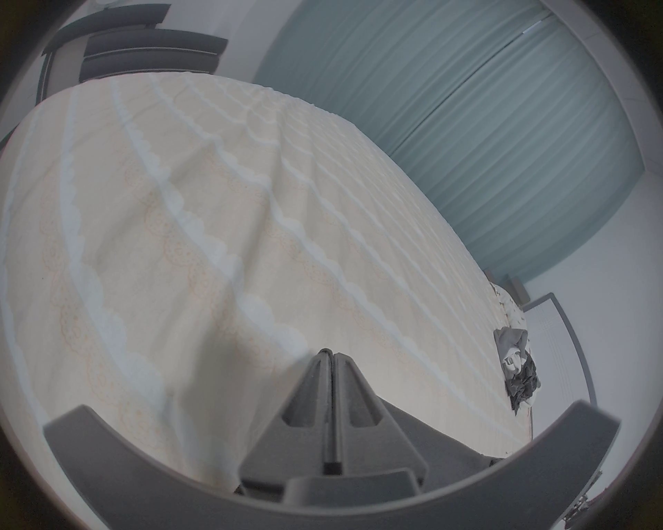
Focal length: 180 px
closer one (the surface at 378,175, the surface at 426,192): The surface at 378,175
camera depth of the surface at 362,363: 13.2 centimeters
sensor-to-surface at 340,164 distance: 34.1 centimeters
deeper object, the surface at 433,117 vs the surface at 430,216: The surface at 433,117
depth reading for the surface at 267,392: 8.5 centimeters
